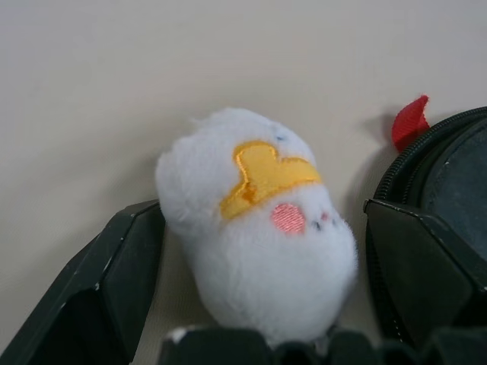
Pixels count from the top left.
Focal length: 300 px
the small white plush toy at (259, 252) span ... 7 centimetres.
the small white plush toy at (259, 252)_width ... 4 centimetres.
